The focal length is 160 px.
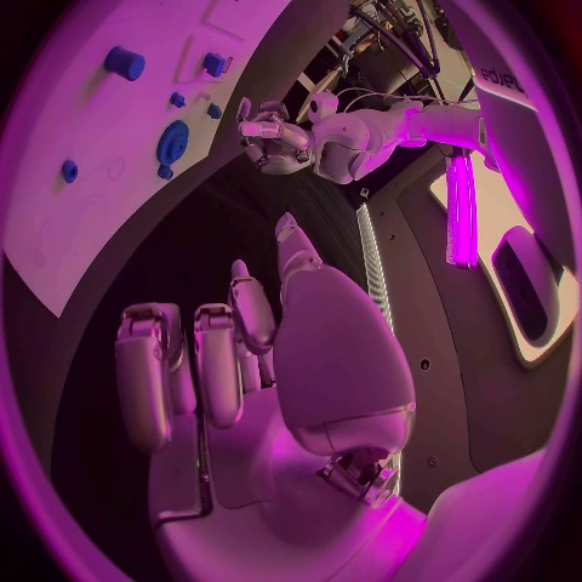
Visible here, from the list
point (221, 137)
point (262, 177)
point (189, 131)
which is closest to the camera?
point (189, 131)

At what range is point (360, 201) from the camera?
2628mm

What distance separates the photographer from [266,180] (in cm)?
106.3

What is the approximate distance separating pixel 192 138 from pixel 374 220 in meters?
2.719

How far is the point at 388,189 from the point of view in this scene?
225.9cm

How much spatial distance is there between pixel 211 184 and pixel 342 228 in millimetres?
1635

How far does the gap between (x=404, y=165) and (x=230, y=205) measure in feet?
9.755

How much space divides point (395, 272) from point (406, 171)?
1637 millimetres

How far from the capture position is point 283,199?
1147mm

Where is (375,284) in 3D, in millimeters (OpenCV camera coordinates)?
(1107, -66, 1864)

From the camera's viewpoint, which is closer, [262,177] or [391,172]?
[262,177]

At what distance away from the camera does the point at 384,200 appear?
2248 millimetres

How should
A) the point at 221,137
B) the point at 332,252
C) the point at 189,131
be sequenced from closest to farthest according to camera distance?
1. the point at 189,131
2. the point at 221,137
3. the point at 332,252

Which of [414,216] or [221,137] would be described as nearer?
[221,137]

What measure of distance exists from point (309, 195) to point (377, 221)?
55.04 inches

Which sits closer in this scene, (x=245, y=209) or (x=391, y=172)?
(x=245, y=209)

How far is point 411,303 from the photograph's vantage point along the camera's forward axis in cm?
137.1

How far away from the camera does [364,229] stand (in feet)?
7.950

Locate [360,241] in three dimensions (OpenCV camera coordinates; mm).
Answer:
(1165, -618, 2371)

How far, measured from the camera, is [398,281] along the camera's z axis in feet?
5.228

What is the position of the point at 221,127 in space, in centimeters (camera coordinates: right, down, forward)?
(-16.0, -32.1, 30.6)

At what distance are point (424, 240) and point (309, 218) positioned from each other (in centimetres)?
139.4

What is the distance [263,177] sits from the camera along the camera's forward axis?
41.38 inches
